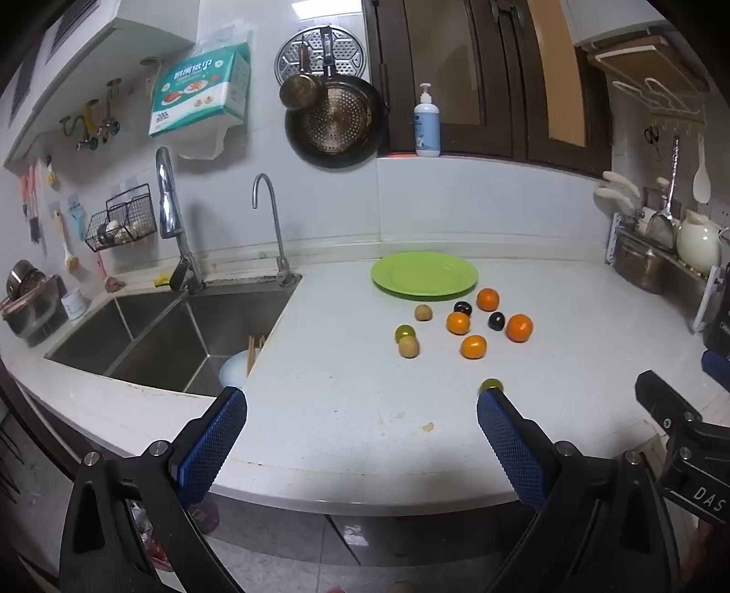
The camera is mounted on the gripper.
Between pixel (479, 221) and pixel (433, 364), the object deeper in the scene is pixel (479, 221).
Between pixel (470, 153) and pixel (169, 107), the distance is 74.3 cm.
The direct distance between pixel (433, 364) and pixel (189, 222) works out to 72.7 cm.
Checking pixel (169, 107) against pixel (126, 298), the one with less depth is pixel (169, 107).
